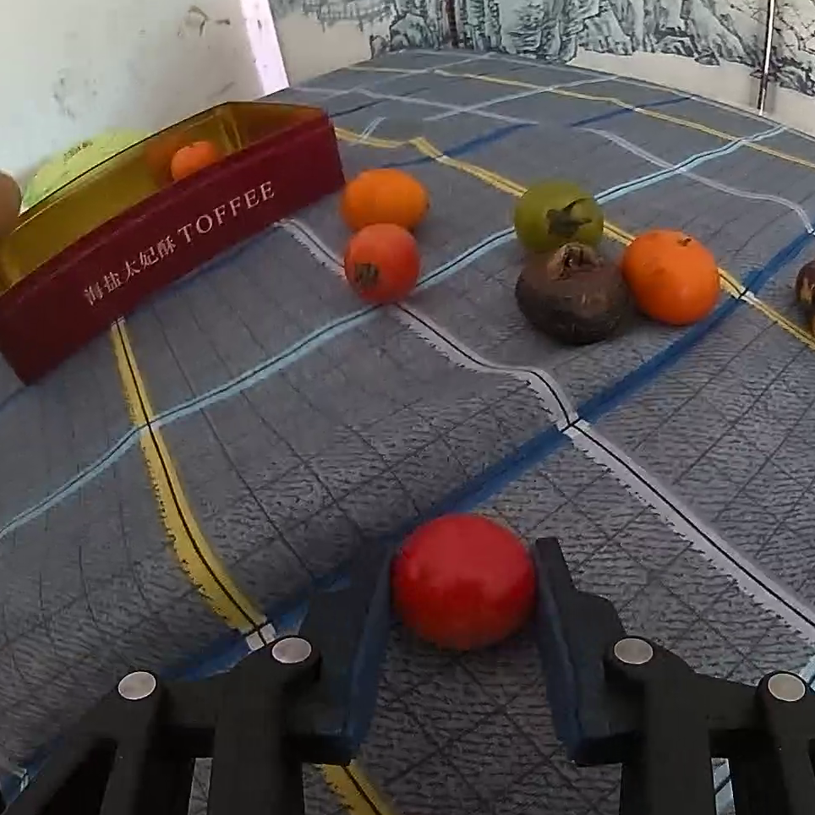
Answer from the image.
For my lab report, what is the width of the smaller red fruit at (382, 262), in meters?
0.030 meters

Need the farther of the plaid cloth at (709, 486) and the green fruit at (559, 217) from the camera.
the green fruit

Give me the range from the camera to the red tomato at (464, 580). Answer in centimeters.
9.9 centimeters

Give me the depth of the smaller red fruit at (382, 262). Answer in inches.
7.5 inches

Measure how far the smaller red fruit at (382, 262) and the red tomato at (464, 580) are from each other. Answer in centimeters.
13.2 centimeters

